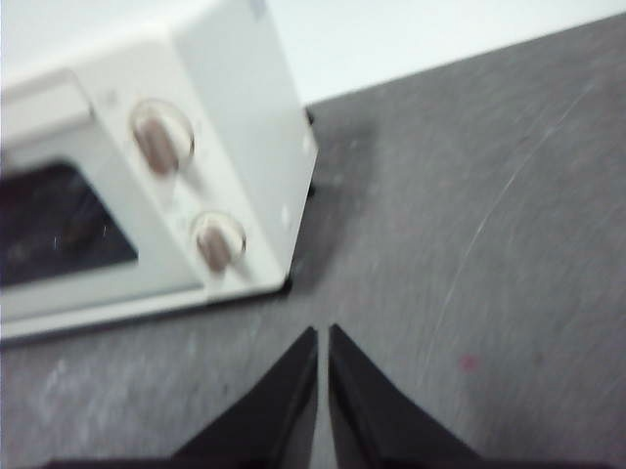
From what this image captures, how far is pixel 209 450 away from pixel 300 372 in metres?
0.028

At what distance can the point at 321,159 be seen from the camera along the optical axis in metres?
0.538

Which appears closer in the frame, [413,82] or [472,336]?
[472,336]

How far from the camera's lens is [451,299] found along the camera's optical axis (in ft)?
0.973

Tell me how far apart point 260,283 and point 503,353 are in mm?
166

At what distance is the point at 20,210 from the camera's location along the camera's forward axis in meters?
0.307

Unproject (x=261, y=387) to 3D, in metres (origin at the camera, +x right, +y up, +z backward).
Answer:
(-0.011, -0.030, -0.086)

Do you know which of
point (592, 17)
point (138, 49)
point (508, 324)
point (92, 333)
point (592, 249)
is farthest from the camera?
point (592, 17)

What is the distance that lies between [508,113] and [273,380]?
47.5cm

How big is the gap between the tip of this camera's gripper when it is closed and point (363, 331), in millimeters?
182

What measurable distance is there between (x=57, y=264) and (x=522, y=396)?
12.94 inches

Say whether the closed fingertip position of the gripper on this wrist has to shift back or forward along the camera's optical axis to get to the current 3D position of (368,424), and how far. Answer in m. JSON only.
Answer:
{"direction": "back", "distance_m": 0.051}

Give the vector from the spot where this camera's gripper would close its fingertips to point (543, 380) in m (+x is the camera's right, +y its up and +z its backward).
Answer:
(0.116, -0.048, -0.110)

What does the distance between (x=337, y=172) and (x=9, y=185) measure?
307mm

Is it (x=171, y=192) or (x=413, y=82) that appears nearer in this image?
(x=171, y=192)

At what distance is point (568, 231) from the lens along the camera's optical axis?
31.3 cm

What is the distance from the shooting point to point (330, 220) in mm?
423

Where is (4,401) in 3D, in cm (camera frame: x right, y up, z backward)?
(-25.7, -13.7, -35.7)

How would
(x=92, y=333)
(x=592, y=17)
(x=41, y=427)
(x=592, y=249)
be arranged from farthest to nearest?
(x=592, y=17)
(x=92, y=333)
(x=41, y=427)
(x=592, y=249)

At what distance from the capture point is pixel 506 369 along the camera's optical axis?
24.5cm

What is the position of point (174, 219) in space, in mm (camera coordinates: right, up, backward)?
(-97, 9, -292)

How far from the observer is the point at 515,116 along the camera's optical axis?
470 mm

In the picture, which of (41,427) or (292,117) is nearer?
(41,427)

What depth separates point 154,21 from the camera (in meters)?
0.225

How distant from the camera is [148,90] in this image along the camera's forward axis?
0.784 feet

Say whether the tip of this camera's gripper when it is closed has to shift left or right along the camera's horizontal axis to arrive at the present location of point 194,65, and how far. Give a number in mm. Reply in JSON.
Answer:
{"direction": "left", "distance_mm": 70}

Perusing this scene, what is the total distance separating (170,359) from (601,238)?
1.046 feet
